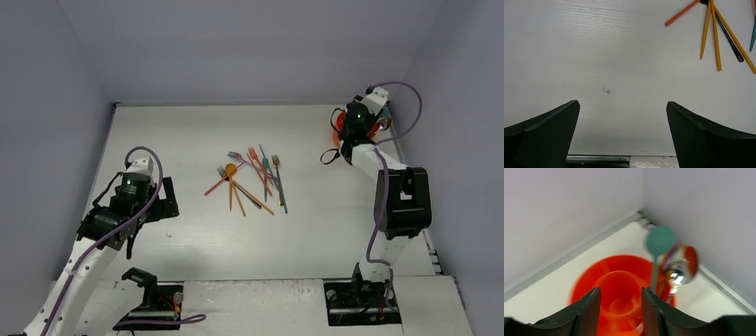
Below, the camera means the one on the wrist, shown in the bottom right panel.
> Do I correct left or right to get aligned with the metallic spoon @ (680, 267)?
right
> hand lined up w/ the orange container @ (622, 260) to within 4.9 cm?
nope
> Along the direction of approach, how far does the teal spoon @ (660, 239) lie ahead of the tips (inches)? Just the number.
3.6
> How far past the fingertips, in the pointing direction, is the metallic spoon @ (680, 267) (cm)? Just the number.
5.2
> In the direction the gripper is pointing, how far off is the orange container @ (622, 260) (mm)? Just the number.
100
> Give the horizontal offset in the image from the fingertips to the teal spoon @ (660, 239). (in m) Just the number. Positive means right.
0.054
